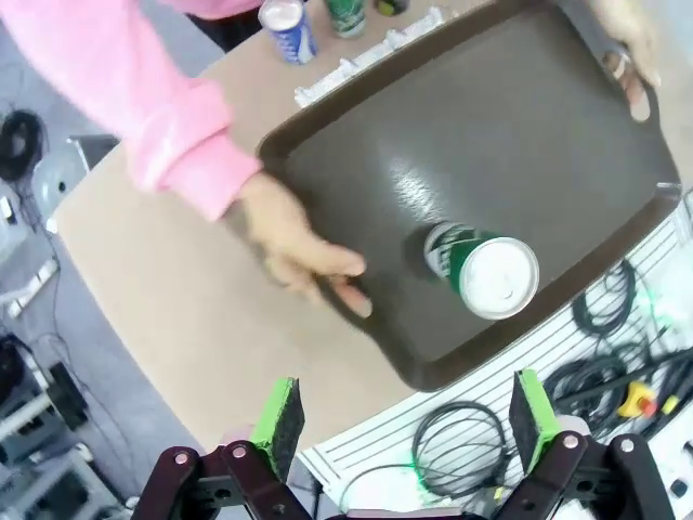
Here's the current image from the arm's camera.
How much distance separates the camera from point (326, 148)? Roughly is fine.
39 cm
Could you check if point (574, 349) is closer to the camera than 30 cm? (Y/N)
N
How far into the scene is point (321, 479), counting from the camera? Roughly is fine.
81 cm
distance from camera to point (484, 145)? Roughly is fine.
39 cm
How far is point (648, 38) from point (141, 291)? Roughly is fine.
78 cm
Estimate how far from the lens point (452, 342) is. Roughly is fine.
43 cm
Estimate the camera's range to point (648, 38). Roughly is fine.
27 cm
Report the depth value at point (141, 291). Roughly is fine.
58 cm
